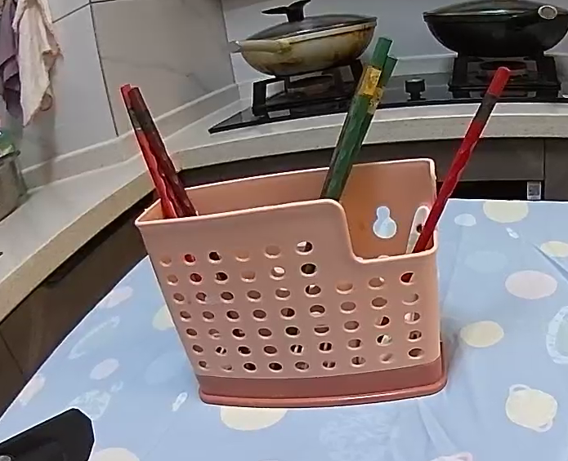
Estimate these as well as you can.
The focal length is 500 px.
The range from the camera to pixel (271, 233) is 28.6 centimeters.
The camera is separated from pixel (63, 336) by 69.3 centimeters.
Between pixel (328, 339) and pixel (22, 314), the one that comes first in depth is pixel (328, 339).
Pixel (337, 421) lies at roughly 31.3 centimeters from the camera.
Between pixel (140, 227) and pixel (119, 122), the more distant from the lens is pixel (119, 122).
